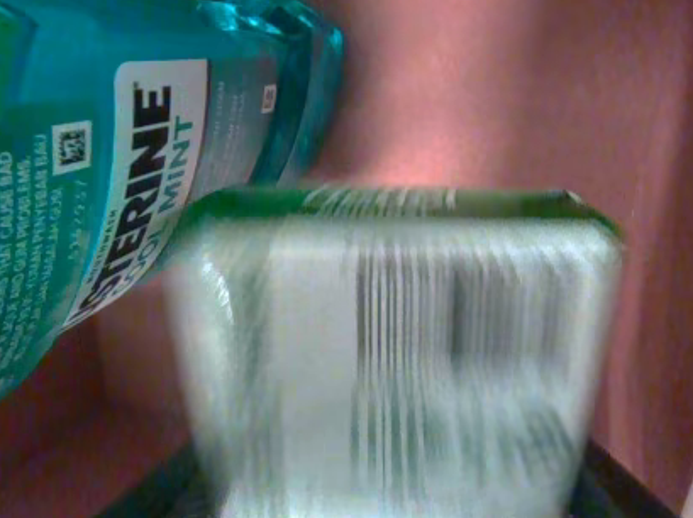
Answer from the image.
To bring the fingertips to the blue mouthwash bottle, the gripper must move 3.7 cm left, 6.0 cm up and 0.6 cm back.
